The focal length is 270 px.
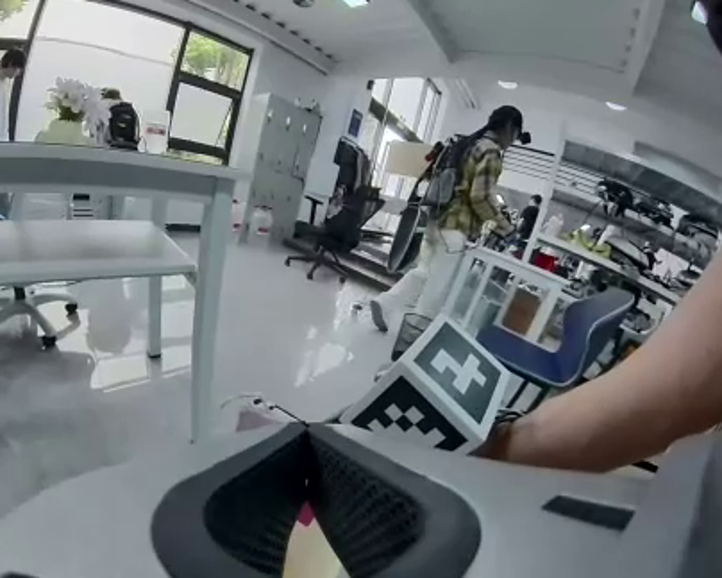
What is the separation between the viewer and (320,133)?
3875 millimetres

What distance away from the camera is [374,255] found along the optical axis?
3.434 m

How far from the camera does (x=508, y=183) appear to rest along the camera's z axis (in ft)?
24.816

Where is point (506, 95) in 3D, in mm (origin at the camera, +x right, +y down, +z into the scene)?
(4300, -5284, 6468)

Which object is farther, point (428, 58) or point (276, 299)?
point (428, 58)

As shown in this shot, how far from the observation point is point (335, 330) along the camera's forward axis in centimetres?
170.3

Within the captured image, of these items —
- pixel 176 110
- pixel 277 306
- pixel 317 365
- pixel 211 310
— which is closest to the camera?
pixel 211 310

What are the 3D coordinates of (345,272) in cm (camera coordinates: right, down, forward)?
(-16.1, -17.6, 293.4)

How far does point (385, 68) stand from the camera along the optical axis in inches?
119.10

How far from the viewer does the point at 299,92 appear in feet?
10.822

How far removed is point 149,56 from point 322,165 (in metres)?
2.625

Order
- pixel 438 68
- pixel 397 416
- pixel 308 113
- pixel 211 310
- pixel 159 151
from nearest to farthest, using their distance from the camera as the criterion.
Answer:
1. pixel 397 416
2. pixel 211 310
3. pixel 159 151
4. pixel 438 68
5. pixel 308 113

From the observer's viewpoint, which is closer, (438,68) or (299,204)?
(438,68)

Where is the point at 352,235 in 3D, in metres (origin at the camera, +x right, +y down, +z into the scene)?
(-0.071, -0.524, 2.626)

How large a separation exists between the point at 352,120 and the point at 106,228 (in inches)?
186.84

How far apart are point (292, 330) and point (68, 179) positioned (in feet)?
4.457

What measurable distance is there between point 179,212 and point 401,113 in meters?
5.079

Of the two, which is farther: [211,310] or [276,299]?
[276,299]

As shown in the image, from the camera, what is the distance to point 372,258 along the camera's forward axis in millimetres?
3305

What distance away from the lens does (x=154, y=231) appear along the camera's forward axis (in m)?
0.629

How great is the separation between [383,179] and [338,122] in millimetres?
1656

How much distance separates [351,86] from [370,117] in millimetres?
834

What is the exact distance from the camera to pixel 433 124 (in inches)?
258.44
